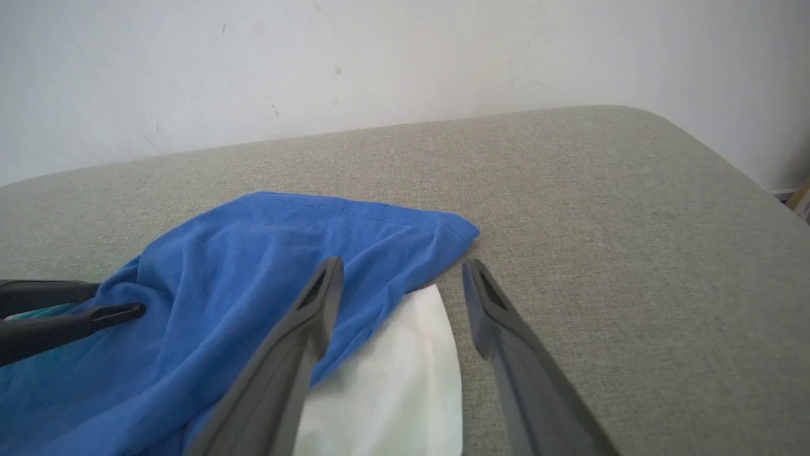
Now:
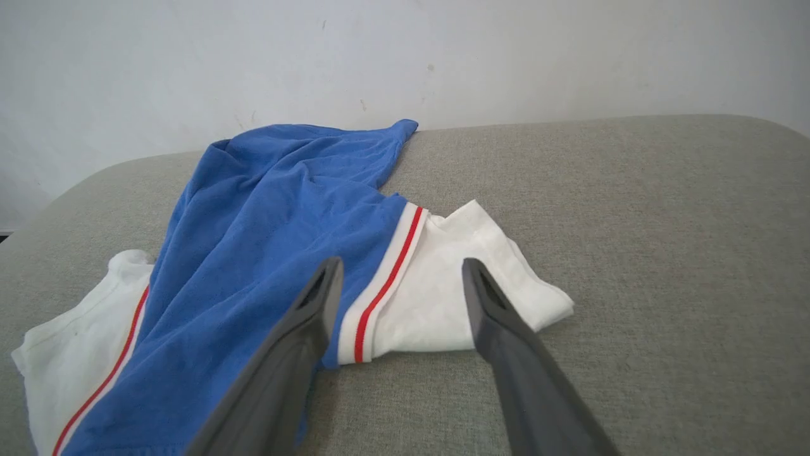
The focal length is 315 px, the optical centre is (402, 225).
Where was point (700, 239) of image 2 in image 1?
[564, 211]
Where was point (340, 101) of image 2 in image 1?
[250, 107]
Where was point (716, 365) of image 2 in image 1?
[570, 318]
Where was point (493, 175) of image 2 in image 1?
[390, 169]
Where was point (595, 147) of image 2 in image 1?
[485, 139]
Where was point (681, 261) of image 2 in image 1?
[546, 231]
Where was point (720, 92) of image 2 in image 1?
[599, 86]
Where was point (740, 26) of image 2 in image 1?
[609, 26]
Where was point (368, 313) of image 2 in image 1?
moved
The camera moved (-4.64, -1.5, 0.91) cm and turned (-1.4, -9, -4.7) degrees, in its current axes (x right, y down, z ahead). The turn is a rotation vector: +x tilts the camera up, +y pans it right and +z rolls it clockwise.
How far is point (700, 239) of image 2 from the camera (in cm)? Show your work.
Same point in image 1: (564, 211)
Lens distortion: too large to triangulate
Depth by eye ~ 21.9 cm
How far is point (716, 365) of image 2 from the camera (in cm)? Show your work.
Same point in image 1: (570, 318)
Lens distortion: too large to triangulate
Depth by eye ~ 16.1 cm
